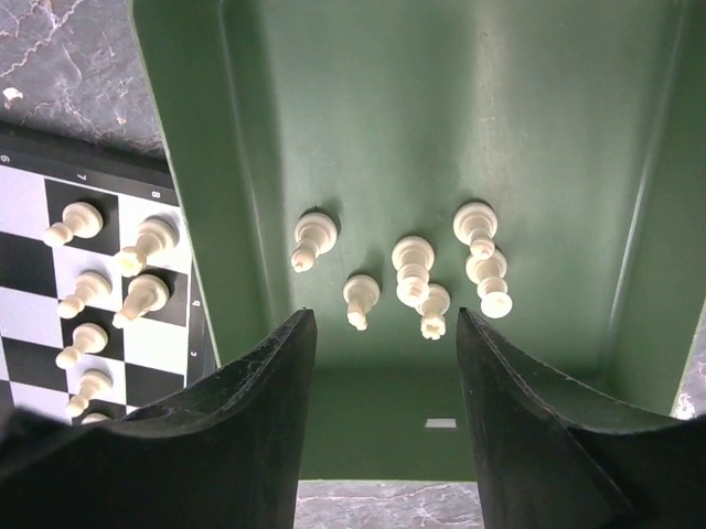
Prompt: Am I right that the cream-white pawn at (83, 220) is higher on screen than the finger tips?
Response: Yes.

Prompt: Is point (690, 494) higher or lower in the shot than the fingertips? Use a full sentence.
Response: In the shot, point (690, 494) appears lower than the fingertips.

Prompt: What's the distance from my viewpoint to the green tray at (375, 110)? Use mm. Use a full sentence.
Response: The range from the camera to the green tray is 196 millimeters.

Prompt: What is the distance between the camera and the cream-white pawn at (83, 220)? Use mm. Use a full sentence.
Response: The estimated depth of the cream-white pawn at (83, 220) from the camera is 200 millimeters.

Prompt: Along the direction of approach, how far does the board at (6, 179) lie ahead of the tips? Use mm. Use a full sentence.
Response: The gripper's remaining advance to be level with the board is 77 millimeters.

